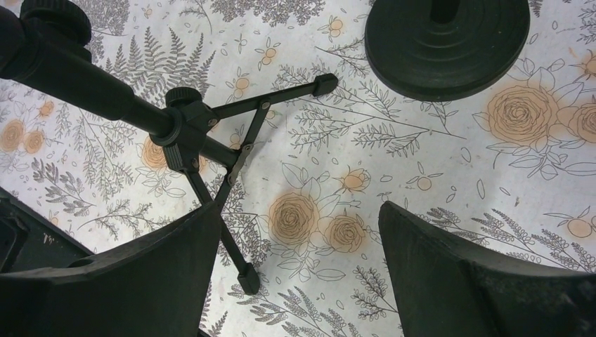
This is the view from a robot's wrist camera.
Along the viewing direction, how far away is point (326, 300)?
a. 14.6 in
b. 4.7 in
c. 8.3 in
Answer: c.
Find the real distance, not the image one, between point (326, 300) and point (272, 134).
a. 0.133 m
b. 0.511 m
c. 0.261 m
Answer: a.
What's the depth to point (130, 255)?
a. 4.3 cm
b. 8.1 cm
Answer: b.
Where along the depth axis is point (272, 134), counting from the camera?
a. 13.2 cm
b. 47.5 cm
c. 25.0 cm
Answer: c.
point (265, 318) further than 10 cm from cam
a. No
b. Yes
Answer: b.
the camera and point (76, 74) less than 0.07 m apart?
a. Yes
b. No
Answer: b.
